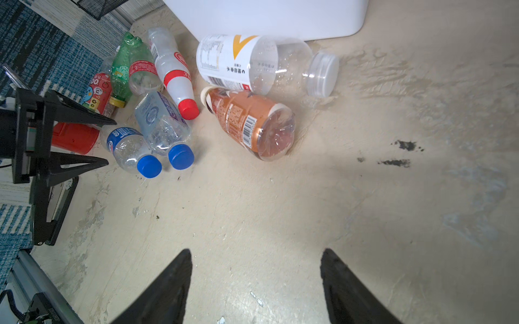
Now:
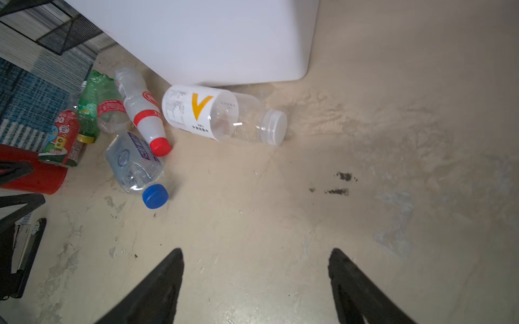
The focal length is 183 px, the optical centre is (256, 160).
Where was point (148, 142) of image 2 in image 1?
[177, 103]
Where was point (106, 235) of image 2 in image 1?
[131, 195]
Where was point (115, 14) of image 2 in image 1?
out of view
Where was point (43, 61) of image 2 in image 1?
[83, 27]
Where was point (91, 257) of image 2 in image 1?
[116, 215]
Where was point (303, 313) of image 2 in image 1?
hidden
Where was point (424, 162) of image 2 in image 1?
out of view
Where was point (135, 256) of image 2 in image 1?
[157, 217]
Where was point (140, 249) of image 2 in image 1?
[162, 210]
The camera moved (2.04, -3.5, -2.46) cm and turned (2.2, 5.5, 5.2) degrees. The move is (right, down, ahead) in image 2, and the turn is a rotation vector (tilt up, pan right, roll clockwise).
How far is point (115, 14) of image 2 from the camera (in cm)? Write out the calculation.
In image 1: out of view, so can't triangulate
Estimated depth: about 22.0 cm
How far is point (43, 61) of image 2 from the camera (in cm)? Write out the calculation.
In image 1: (83, 27)
Lens distortion: small, but non-square pixels can throw off triangulation
Estimated depth: about 54.7 cm
